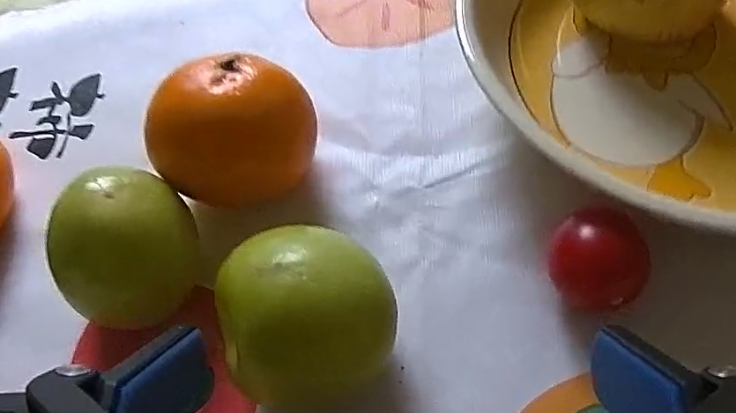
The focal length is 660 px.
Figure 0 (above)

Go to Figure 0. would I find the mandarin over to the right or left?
left

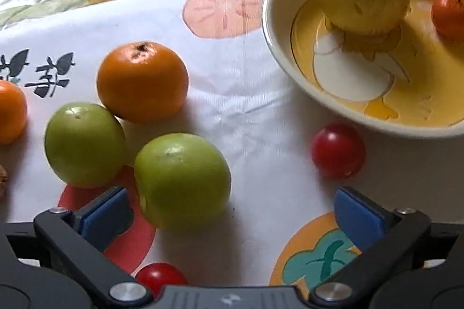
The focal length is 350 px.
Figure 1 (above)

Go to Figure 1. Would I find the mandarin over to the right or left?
left

